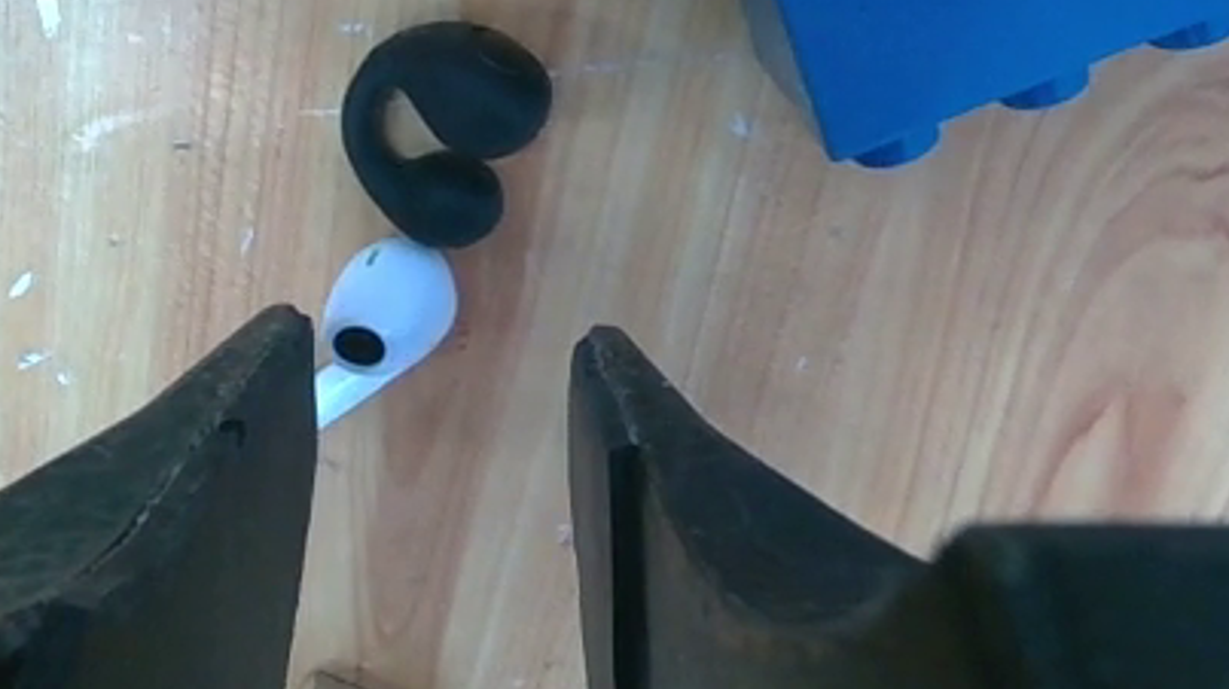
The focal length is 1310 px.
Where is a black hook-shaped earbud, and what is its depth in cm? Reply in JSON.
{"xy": [471, 80], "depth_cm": 14.5}
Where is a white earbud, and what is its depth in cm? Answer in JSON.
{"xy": [391, 309], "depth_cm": 15.7}
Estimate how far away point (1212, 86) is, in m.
0.16
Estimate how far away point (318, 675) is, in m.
0.19
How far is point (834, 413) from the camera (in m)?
0.18
